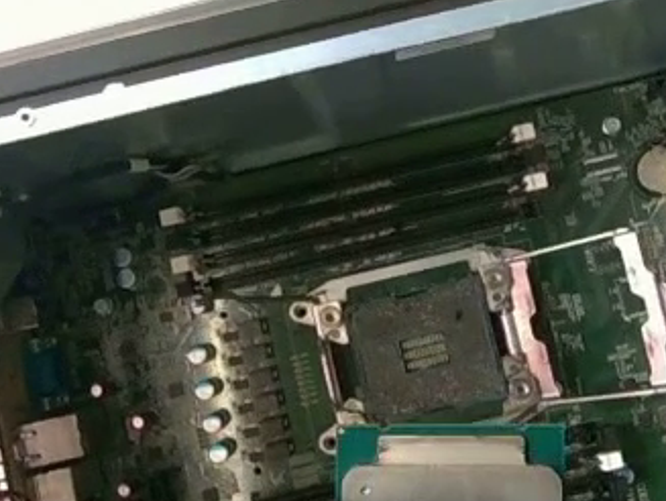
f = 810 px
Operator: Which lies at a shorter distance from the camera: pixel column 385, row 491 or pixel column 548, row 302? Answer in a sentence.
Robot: That's pixel column 385, row 491.
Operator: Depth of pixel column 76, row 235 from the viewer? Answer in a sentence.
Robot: That's 355 mm.
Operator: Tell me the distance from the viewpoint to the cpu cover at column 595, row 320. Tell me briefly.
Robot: About 330 mm from the camera.
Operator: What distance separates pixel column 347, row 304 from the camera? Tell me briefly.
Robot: Maybe 340 mm.
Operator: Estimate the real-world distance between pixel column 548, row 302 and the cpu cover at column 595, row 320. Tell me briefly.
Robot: Roughly 21 mm.
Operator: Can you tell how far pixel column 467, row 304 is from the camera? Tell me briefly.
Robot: 332 mm.
